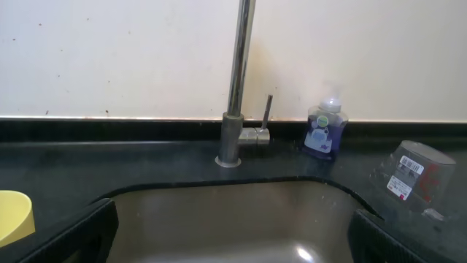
the soap bottle seen at column 325, row 131 left/right of gripper:
Right
distance, fingertips to the tap seen at column 237, row 87:
30.6 cm
forward distance from fingertips along the tool axis to the soap bottle seen at column 325, row 131:
36.7 cm
